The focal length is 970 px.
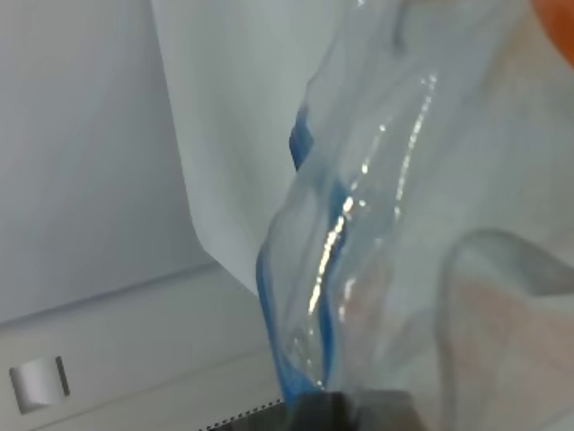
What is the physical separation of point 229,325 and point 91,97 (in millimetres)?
687

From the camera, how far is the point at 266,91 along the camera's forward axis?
610 mm

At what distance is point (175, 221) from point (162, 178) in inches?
1.83

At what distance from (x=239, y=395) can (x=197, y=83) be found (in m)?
0.88

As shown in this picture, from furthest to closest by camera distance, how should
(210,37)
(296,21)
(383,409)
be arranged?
(210,37) → (296,21) → (383,409)

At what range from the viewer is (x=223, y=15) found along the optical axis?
0.65m

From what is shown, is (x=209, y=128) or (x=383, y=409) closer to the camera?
(x=383, y=409)

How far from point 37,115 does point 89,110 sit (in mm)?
44

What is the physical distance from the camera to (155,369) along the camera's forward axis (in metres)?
1.45

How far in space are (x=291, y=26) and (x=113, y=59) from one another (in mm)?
328

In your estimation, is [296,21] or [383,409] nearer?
[383,409]

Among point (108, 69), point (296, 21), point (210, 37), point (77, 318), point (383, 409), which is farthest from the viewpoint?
point (77, 318)

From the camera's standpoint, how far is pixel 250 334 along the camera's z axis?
1490mm

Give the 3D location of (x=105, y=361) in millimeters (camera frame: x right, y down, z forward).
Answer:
(-261, 211, 1414)

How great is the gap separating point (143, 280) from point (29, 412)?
56.7 centimetres

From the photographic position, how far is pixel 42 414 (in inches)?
55.27

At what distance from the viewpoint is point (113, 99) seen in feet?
2.79

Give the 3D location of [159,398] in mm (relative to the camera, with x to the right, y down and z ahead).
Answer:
(-191, 276, 1470)

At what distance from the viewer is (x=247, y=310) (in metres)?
1.47

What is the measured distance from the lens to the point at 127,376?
1.44 metres

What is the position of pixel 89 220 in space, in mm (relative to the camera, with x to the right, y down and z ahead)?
(-178, 4, 884)

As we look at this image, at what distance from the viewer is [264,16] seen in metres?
0.58
